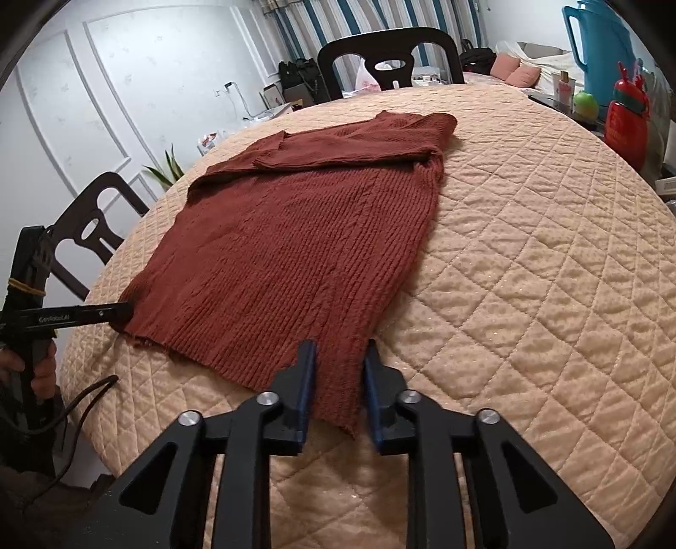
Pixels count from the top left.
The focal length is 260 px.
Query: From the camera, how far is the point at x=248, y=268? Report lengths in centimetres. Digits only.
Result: 18.5
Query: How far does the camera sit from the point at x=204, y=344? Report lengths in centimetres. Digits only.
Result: 15.3
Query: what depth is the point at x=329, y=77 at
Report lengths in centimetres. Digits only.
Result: 54.7
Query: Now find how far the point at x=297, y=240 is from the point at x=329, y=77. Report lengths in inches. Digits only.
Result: 25.4
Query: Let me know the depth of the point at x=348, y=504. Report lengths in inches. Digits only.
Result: 3.2
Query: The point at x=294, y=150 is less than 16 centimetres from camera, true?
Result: no
